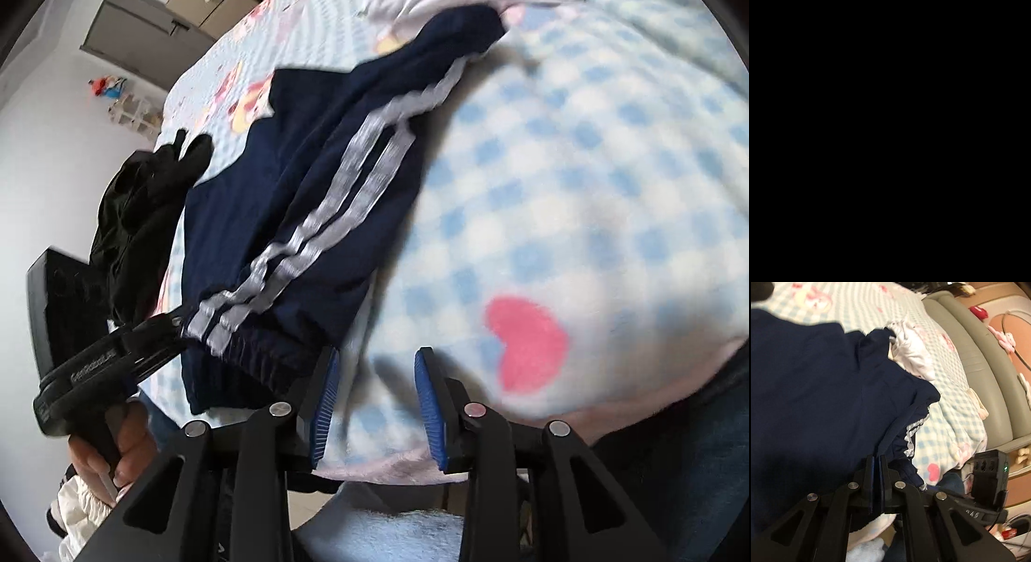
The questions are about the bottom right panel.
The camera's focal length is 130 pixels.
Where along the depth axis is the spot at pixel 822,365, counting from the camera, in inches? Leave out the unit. 5.7
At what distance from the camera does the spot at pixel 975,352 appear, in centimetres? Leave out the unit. 77.5
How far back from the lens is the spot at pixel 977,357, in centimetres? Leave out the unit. 76.1
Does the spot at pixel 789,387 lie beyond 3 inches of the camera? Yes
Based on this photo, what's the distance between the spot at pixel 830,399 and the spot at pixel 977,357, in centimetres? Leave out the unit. 107.0
